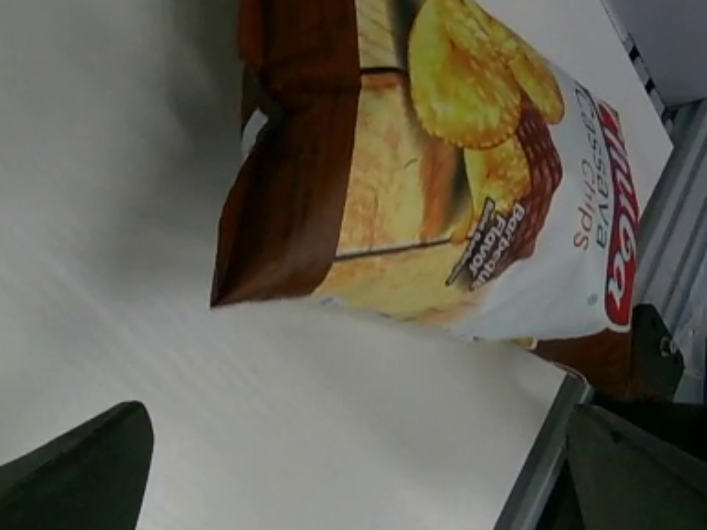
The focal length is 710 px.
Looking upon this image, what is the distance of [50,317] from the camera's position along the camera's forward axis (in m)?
0.245

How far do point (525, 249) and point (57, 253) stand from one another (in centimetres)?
18.0

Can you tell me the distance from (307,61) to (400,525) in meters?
0.216

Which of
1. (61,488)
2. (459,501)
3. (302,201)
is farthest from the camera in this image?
(459,501)

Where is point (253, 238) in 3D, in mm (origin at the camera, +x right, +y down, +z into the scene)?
(-31, -8, 227)

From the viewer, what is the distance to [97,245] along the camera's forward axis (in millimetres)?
258

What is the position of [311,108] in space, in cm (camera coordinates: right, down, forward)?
(-1.4, -5.2, 24.4)

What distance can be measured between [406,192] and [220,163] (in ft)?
0.283

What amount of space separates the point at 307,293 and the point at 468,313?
0.093 m

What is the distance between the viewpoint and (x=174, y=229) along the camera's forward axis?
0.277 metres

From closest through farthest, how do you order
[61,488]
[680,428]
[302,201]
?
[61,488]
[302,201]
[680,428]

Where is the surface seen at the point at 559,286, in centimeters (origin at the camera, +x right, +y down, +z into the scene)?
(9.3, 1.0, 32.0)

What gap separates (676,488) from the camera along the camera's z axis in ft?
0.310

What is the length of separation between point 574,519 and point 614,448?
1.059ft

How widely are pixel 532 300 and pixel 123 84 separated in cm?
19.2

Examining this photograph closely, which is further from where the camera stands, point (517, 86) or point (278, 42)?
point (517, 86)

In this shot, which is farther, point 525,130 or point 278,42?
point 525,130

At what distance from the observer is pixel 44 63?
0.254m

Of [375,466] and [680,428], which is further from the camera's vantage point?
[680,428]

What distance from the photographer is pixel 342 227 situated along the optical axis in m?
0.236

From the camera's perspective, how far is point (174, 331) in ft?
0.894

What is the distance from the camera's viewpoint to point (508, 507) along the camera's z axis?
38.9cm

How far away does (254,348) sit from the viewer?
0.294 metres
